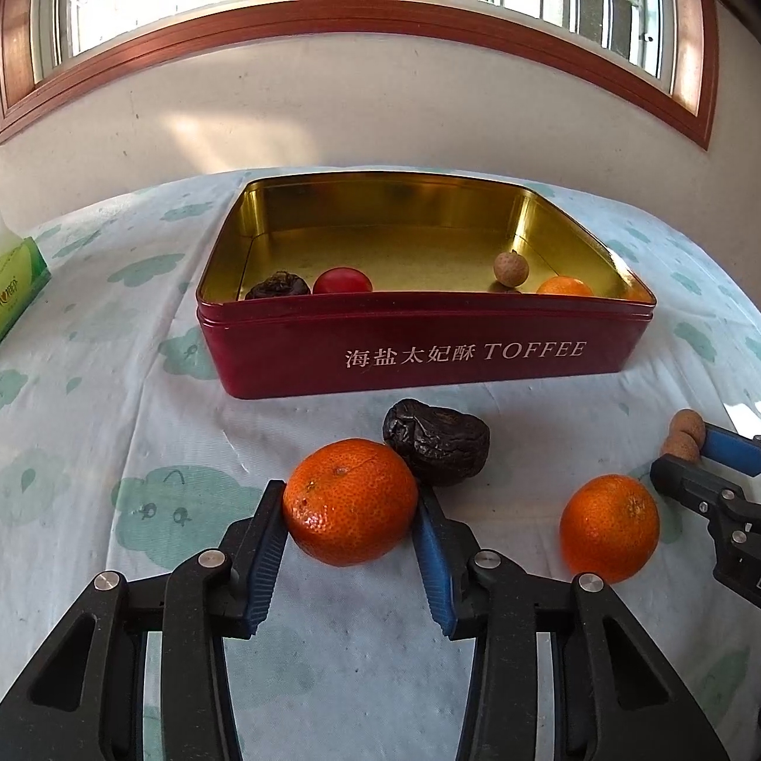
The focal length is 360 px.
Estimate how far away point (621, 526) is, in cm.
8.7
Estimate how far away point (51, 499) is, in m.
0.121
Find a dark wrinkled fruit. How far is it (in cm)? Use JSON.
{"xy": [438, 441], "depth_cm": 11.2}
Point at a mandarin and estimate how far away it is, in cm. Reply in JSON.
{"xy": [350, 503], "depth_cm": 9.5}
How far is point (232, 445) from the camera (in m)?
0.143
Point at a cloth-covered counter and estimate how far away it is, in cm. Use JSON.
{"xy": [53, 411], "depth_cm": 15.3}
